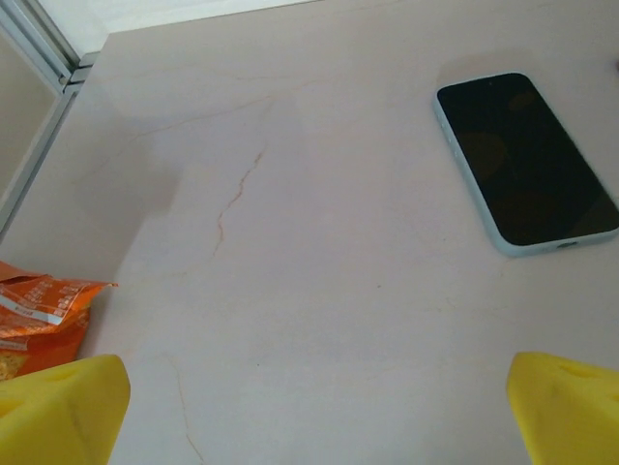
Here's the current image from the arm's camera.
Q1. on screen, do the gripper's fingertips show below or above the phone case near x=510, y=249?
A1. The gripper's fingertips appear below the phone case near x=510, y=249 in the photo.

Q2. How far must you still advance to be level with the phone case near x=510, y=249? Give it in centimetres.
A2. Roughly 12.7 centimetres ahead of the tips.

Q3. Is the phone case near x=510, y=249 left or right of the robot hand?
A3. For the phone case near x=510, y=249, it's right.

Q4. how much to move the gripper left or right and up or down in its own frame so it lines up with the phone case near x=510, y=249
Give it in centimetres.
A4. Shift 11.5 centimetres right and 3.3 centimetres down.

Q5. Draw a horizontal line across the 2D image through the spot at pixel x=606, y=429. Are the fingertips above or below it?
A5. In the 2D image, the fingertips are above the spot at pixel x=606, y=429.

